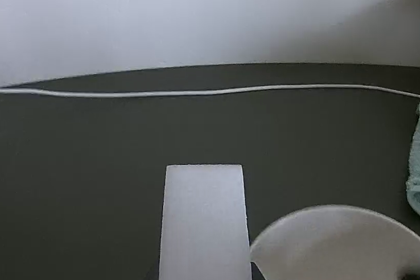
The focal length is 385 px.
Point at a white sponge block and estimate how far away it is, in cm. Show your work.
Location: (205, 246)
Edges: (158, 271), (250, 269)
Size in the image = √((250 - 158)² + (271 - 269)²) = 92 px
Physical size ≈ 3.0 cm
Depth = focal length × physical size / size in the image = 385 × 3.0 / 92 = 12.6 cm
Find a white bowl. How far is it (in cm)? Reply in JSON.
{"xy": [333, 257], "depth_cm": 20.5}
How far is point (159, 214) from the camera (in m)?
0.270
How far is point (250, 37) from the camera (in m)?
0.438
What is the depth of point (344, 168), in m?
0.314
